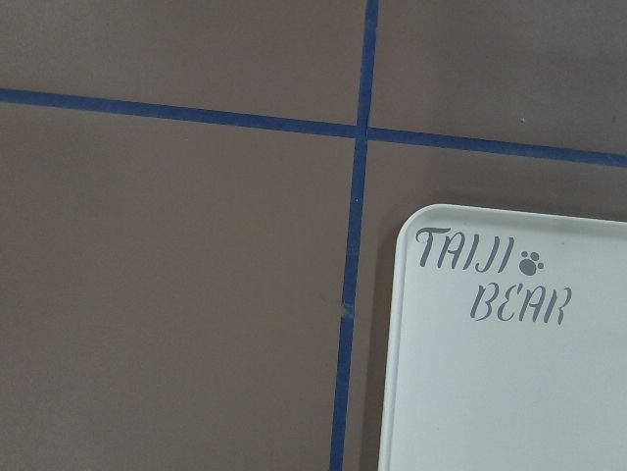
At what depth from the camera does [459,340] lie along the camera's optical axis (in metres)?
0.350

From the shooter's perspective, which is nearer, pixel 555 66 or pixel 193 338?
pixel 193 338

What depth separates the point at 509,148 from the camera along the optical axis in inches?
14.18

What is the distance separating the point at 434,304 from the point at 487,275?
0.157ft

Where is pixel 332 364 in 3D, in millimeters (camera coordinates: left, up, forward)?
(-14, -95, 344)

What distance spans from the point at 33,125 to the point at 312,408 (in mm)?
291

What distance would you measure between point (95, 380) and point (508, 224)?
33.1 cm

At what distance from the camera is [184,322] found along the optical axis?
336 millimetres

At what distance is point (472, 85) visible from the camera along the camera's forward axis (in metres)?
0.358

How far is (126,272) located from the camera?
0.333 metres

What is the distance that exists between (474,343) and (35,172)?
35.1 centimetres

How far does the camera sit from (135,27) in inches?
13.25

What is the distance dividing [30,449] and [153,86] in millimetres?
277

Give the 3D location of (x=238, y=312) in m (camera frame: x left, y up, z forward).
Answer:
(0.056, -0.055, 0.339)

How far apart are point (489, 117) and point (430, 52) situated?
0.225 ft

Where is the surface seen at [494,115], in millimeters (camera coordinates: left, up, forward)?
(-142, 97, 359)

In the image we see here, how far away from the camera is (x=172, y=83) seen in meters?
0.338

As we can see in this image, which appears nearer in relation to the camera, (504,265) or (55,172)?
(55,172)

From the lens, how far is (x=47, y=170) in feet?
1.082

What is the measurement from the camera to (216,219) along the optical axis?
33.9 cm

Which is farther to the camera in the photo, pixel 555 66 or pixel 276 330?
pixel 555 66
